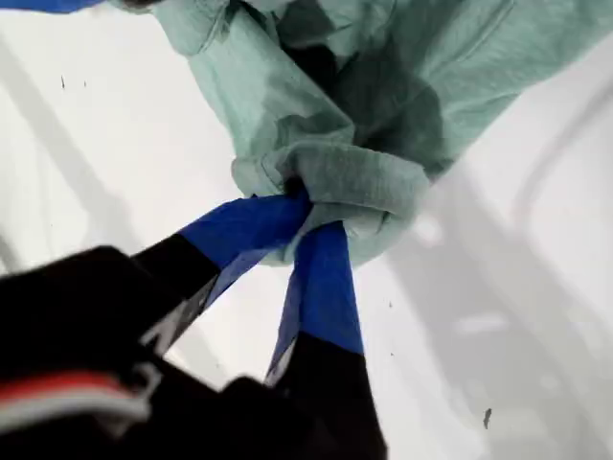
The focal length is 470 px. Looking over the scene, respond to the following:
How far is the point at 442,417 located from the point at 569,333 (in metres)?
0.07

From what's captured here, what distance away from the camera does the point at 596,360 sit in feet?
0.59

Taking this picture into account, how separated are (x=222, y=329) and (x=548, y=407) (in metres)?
0.20

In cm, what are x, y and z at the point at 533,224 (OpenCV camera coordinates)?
(8.5, -0.2, 17.4)

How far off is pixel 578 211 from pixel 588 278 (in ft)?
0.09

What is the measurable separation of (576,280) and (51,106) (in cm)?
31.8

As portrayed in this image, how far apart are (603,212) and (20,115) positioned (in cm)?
35.5

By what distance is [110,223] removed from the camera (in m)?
0.34

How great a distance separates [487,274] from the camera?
0.19 m

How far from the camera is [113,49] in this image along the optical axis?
0.27 m

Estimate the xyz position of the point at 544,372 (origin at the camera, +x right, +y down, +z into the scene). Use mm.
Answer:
(97, 57, 190)

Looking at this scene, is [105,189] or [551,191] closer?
[551,191]

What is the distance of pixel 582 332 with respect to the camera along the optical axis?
17.8cm

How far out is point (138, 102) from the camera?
0.27m

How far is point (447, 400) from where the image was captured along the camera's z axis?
21.8 centimetres

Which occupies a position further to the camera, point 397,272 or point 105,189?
point 105,189

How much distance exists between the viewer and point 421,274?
201mm

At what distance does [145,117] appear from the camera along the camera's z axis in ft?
0.91

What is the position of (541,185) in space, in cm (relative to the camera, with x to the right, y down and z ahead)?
(8.4, -1.6, 16.7)

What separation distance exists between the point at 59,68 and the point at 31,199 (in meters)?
0.13
